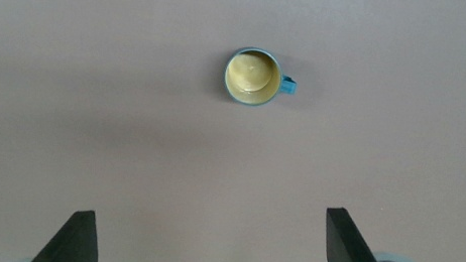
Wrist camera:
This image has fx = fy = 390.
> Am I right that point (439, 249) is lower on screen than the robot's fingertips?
yes
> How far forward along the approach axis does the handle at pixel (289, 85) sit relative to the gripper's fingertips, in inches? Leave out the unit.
17.2
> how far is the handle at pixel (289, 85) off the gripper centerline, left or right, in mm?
95 right
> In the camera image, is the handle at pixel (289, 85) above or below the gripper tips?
above
